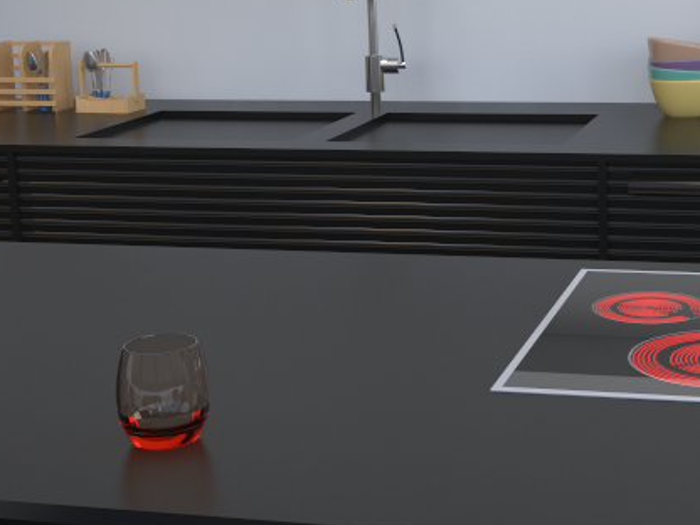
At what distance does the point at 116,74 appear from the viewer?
14.6 feet

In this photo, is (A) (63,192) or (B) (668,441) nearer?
(B) (668,441)

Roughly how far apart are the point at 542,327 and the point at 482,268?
0.34 metres

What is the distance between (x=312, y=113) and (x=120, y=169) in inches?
24.8

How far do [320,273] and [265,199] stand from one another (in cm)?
124

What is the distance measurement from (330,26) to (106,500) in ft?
9.43

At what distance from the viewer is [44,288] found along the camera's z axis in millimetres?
2290

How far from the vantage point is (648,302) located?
2.03m

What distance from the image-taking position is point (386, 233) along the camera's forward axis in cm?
342

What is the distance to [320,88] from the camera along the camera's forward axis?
4.26 m

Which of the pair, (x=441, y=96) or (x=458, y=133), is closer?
(x=458, y=133)

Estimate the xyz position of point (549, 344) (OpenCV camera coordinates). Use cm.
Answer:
(25, 10, 187)

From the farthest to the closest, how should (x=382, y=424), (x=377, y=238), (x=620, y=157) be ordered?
(x=377, y=238), (x=620, y=157), (x=382, y=424)

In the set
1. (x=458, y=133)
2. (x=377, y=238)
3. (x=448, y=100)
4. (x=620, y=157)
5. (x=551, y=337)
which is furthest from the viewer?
(x=448, y=100)

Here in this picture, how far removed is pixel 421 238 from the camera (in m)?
3.41

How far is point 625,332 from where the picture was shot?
1901 millimetres

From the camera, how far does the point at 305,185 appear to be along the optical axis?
137 inches

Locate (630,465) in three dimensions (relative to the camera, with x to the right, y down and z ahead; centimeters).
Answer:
(28, 20, 147)

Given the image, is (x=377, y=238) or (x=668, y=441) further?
(x=377, y=238)

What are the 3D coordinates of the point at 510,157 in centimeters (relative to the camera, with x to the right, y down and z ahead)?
(35, -23, 328)

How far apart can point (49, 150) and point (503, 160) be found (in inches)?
43.7

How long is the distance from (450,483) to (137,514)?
0.29 meters

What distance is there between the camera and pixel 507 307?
2054 millimetres
